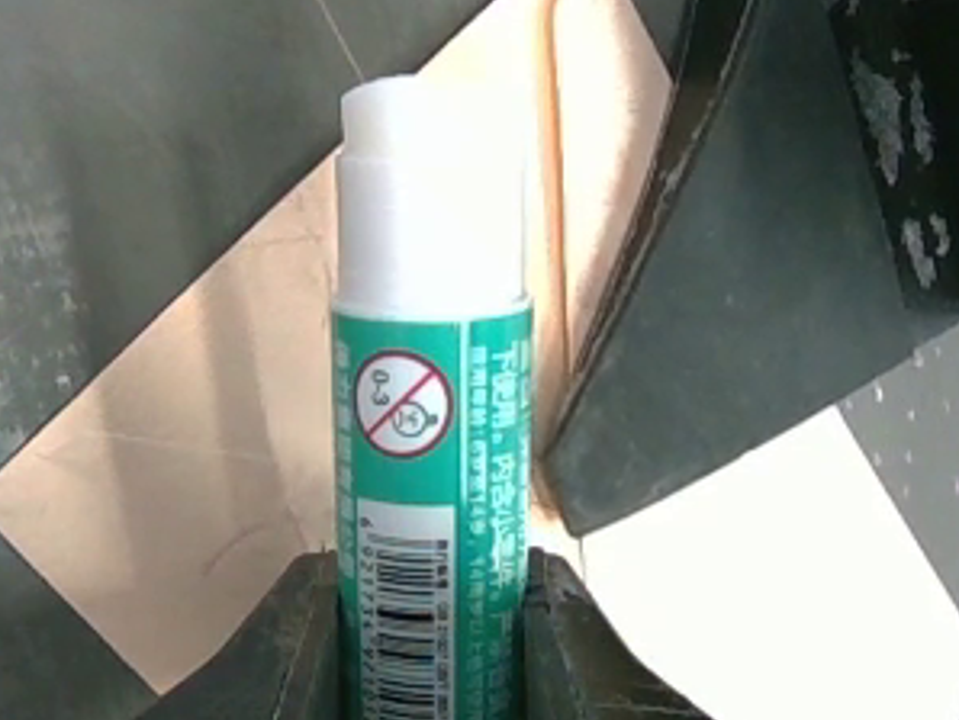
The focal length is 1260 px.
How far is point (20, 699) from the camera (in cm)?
13.3
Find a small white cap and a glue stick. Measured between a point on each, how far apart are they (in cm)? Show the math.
Small white cap: at (426, 181), depth ≈ 11.2 cm
Glue stick: at (432, 294), depth ≈ 11.3 cm
Offset across the image ≈ 1.0 cm
Depth offset = 11.3 - 11.2 = 0.1 cm
Distance = sqrt(offset across the image^2 + depth offset^2) = sqrt(1.0^2 + 0.1^2) = 1.0 cm
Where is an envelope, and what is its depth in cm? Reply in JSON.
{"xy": [162, 503], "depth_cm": 14.1}
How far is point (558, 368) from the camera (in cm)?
17.5
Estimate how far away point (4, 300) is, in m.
0.13
